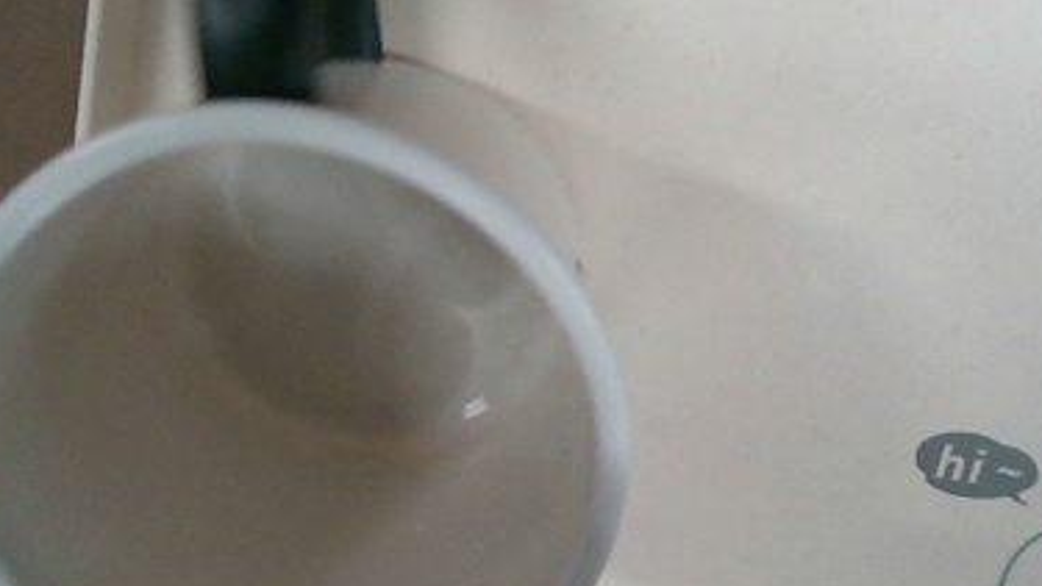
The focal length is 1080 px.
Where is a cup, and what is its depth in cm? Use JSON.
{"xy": [276, 392], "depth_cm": 23.0}
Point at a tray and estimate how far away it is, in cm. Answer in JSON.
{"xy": [960, 29], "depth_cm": 20.0}
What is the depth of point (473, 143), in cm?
20.7
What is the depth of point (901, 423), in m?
0.236
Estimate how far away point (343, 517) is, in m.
0.214
